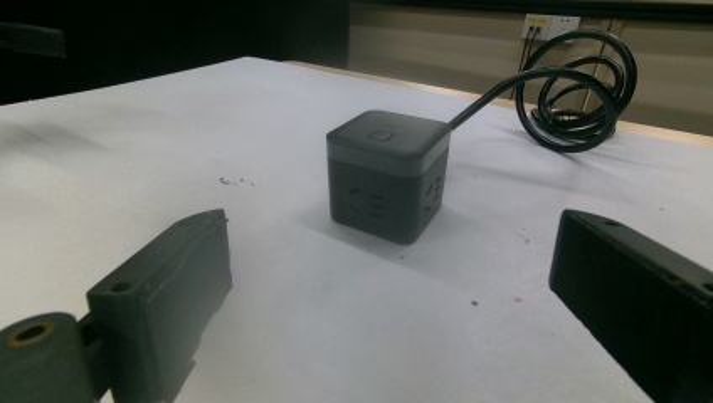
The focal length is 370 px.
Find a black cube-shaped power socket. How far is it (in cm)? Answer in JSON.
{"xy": [387, 146], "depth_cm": 19.2}
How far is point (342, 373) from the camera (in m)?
0.148
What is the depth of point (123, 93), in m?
0.482
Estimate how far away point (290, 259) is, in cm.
20.6
